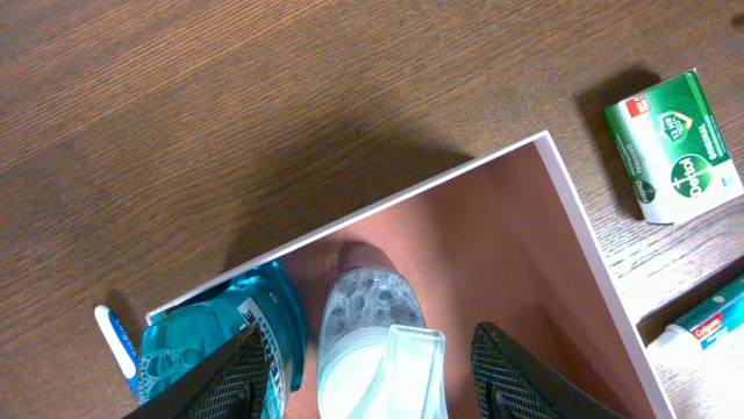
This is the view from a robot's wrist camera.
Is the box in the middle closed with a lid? No, it's open.
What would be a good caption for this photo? A gripper reaches over an open box holding bottles, with a few toiletries lying around it.
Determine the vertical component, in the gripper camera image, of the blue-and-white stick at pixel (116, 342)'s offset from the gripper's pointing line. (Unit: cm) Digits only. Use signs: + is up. -10.6
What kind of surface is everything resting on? It is a brown surface with a wood-grain look.
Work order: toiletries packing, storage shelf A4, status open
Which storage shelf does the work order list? Shelf A4
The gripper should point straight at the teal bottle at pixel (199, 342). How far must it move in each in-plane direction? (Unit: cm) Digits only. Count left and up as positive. (+5.6, -2.1)
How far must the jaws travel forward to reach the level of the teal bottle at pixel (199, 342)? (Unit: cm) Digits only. 2.0
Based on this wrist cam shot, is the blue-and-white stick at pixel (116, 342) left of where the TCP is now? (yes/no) yes
